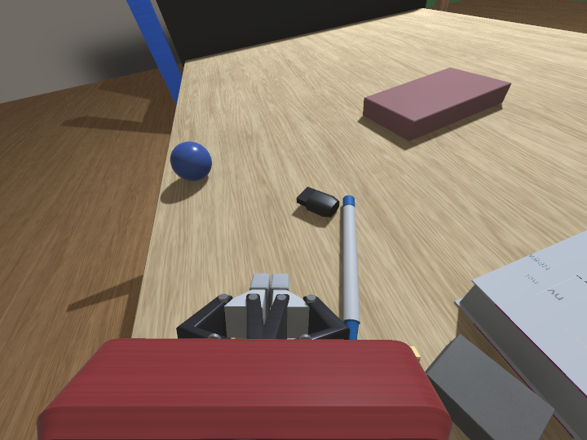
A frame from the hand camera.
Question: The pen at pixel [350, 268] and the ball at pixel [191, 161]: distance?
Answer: roughly 178 mm

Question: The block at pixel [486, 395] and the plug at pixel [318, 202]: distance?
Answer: roughly 142 mm

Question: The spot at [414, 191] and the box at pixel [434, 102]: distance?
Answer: roughly 127 mm

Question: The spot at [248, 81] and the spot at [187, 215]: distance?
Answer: roughly 354 mm

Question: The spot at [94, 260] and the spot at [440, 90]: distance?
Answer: roughly 1497 mm

